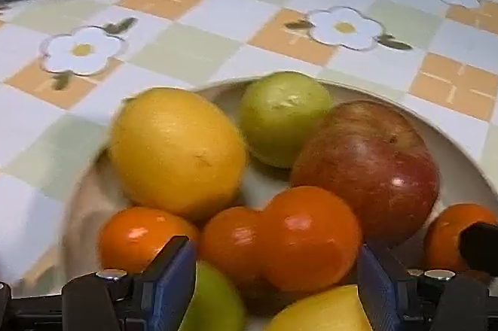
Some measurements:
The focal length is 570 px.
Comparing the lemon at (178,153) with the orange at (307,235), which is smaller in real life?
The orange

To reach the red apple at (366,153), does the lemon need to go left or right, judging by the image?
Right

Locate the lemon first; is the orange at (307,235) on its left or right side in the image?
Right

